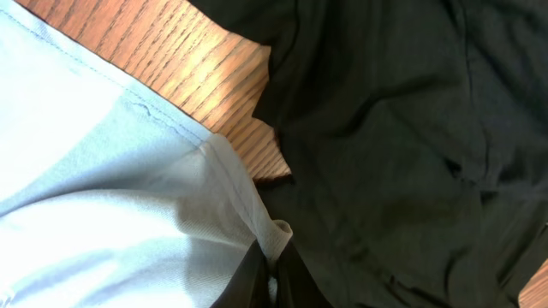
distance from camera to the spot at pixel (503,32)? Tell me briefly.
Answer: Depth: 17.0 cm.
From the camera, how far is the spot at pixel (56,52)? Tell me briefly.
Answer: Around 17.1 cm.
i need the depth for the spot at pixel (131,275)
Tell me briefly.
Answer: Around 19.6 cm.
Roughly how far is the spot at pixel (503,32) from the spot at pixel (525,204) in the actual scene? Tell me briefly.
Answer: roughly 15.1 cm
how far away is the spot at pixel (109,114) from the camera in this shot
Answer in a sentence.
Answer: That's 18.1 cm.
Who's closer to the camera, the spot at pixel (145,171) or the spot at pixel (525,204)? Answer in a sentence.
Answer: Pretty sure it's the spot at pixel (145,171).
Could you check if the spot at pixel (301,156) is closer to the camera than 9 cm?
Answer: no
